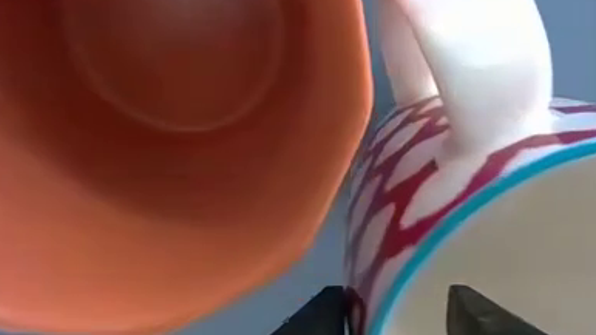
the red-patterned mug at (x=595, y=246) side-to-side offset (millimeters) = 44 to the right
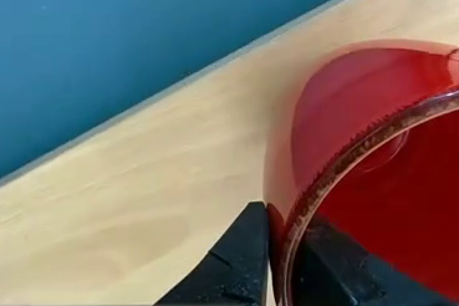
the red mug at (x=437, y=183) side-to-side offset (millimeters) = 60 to the right
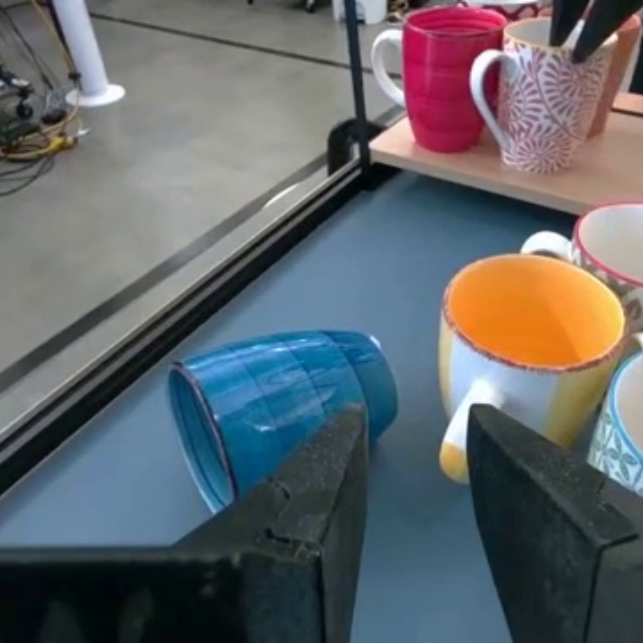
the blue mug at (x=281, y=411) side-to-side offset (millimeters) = 49 to the left
